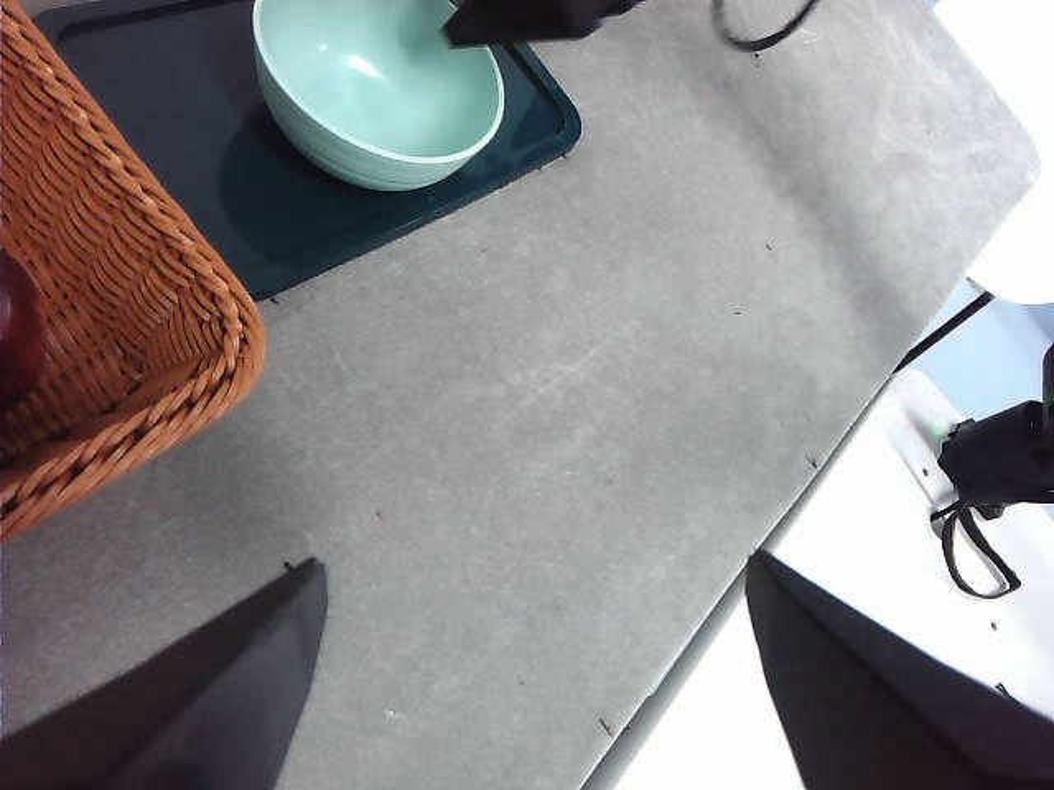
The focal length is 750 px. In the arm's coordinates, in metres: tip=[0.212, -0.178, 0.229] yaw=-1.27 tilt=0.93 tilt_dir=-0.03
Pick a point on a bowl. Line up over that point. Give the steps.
Bowl: at (389, 107)
Spot straight below the gripper: (327, 714)
Error right in the picture ≈ -0.011 m (measured in the arm's xy plane; from this camera angle, the point appears right of the landing spot)
Error up in the picture ≈ 0.308 m
Picture right, in the arm's axes = (cos(yaw), sin(yaw)) = (cos(-1.27), sin(-1.27)) = (0.296, -0.955)
Picture up, in the arm's axes = (-sin(yaw), cos(yaw)) = (0.955, 0.296)
Move = error right × picture right + error up × picture up = -0.011 × (0.296, -0.955) + 0.308 × (0.955, 0.296) = (0.291, 0.102) m
New position = tip + move = (0.212, -0.178) + (0.291, 0.102) = (0.503, -0.076) m
Length of the move = √(0.291² + 0.102²) = 0.308 m
Lined up already (within 0.02 m)? 0.308 ≥ 0.02, so no
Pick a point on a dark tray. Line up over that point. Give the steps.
Dark tray: at (167, 66)
Spot straight below the gripper: (327, 714)
Error right in the picture ≈ -0.119 m
Error up in the picture ≈ 0.285 m
Picture right, in the arm's axes = (cos(yaw), sin(yaw)) = (cos(-1.27), sin(-1.27)) = (0.296, -0.955)
Picture up, in the arm's axes = (-sin(yaw), cos(yaw)) = (0.955, 0.296)
Move = error right × picture right + error up × picture up = -0.119 × (0.296, -0.955) + 0.285 × (0.955, 0.296) = (0.237, 0.198) m
New position = tip + move = (0.212, -0.178) + (0.237, 0.198) = (0.449, 0.020) m
Length of the move = √(0.237² + 0.198²) = 0.309 m
Lined up already (within 0.02 m)? 0.309 ≥ 0.02, so no
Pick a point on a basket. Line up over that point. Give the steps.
Basket: at (155, 329)
Spot straight below the gripper: (327, 714)
Error right in the picture ≈ -0.089 m
Error up in the picture ≈ 0.129 m
Picture right, in the arm's axes = (cos(yaw), sin(yaw)) = (cos(-1.27), sin(-1.27)) = (0.296, -0.955)
Picture up, in the arm's axes = (-sin(yaw), cos(yaw)) = (0.955, 0.296)
Move = error right × picture right + error up × picture up = -0.089 × (0.296, -0.955) + 0.129 × (0.955, 0.296) = (0.097, 0.123) m
New position = tip + move = (0.212, -0.178) + (0.097, 0.123) = (0.309, -0.055) m
Length of the move = √(0.097² + 0.123²) = 0.157 m
Lined up already (within 0.02 m)? 0.157 ≥ 0.02, so no
